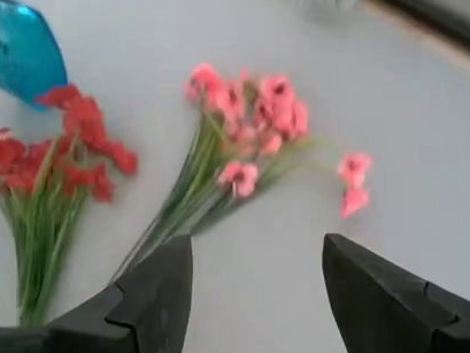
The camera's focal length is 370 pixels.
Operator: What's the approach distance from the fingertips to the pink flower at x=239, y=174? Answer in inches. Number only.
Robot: 8.2
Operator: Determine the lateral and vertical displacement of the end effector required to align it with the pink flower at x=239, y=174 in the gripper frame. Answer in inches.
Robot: right: 0.1, down: 1.8
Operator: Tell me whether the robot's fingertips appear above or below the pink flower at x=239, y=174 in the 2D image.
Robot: below
